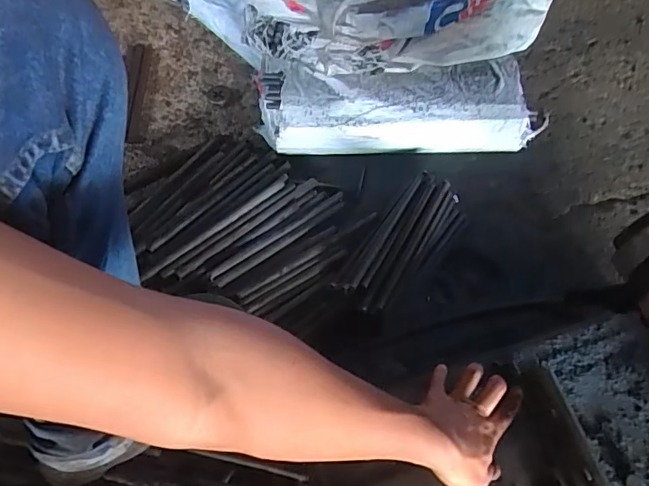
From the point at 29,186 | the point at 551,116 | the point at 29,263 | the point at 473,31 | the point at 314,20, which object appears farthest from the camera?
the point at 551,116

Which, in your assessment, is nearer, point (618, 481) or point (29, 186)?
point (29, 186)

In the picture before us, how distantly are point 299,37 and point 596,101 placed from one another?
510 millimetres

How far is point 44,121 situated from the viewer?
0.24 metres

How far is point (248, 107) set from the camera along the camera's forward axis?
0.79 metres

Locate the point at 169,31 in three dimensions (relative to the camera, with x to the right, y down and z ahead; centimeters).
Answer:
(-26.8, -36.6, 86.3)

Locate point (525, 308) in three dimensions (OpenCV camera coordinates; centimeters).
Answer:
(25.8, 8.4, 64.1)

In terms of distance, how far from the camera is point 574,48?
0.86m

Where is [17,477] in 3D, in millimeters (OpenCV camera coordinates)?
(-333, 254, 539)

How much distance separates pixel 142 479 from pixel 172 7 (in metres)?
0.75

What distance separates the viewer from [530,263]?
2.294 ft

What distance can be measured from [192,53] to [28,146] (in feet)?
2.20

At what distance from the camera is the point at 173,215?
0.67m

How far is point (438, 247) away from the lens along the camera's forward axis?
0.68m

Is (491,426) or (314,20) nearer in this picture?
(491,426)

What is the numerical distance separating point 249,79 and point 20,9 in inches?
24.20

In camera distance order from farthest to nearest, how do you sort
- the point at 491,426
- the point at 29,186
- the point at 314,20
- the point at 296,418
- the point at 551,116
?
1. the point at 551,116
2. the point at 314,20
3. the point at 491,426
4. the point at 296,418
5. the point at 29,186

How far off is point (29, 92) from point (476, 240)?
0.59 m

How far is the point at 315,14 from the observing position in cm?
59.4

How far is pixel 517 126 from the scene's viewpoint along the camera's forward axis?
0.72 metres

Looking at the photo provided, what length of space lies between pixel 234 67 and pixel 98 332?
27.39 inches

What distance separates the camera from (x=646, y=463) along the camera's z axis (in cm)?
51.5

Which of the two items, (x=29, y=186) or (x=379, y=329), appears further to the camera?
(x=379, y=329)
